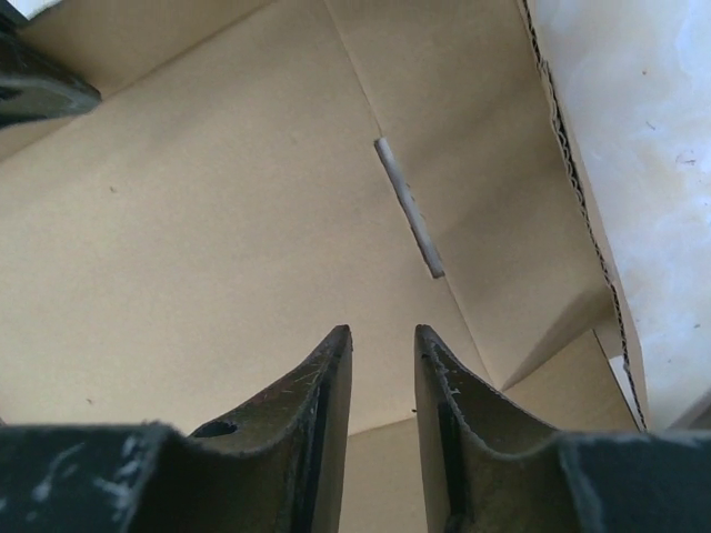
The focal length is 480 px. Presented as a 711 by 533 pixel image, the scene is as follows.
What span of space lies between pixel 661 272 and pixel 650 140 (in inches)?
2.02

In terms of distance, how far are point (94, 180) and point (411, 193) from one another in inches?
5.44

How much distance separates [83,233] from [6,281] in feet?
0.178

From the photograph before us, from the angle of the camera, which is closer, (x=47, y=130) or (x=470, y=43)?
(x=470, y=43)

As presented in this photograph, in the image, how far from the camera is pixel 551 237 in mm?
182

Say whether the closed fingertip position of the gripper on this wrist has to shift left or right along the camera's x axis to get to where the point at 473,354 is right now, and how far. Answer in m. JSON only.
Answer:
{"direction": "right", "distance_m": 0.043}

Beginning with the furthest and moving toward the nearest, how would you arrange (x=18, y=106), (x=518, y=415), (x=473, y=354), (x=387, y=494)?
1. (x=387, y=494)
2. (x=473, y=354)
3. (x=18, y=106)
4. (x=518, y=415)

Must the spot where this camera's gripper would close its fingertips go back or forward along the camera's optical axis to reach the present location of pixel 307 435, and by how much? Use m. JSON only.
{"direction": "back", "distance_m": 0.074}

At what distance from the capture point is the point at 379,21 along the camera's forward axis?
6.78 inches

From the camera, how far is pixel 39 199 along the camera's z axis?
0.227m

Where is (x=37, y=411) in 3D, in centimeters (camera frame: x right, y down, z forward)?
(-17.0, 7.8, 26.9)

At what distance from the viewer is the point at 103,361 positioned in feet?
0.816

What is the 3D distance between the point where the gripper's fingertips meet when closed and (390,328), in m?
0.061

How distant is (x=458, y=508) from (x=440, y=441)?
17 millimetres

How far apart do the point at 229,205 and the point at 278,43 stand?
0.221 feet

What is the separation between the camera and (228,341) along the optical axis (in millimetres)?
229

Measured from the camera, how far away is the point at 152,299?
0.231m

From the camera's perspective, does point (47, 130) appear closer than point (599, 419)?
No

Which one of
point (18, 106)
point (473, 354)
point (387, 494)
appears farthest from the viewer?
point (387, 494)

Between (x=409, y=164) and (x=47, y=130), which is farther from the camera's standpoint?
(x=47, y=130)

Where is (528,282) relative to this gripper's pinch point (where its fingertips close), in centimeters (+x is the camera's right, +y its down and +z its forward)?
(6.1, -1.5, 4.1)

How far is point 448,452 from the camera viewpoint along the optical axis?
0.075 m

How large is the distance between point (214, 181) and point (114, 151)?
0.045 m

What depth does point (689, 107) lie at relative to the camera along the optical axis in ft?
0.518

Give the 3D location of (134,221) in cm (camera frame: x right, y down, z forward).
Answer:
(-9.7, -2.0, 22.0)

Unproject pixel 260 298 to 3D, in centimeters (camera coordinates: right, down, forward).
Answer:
(-4.2, 1.4, 21.8)

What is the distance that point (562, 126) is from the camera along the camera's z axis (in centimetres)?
16.9
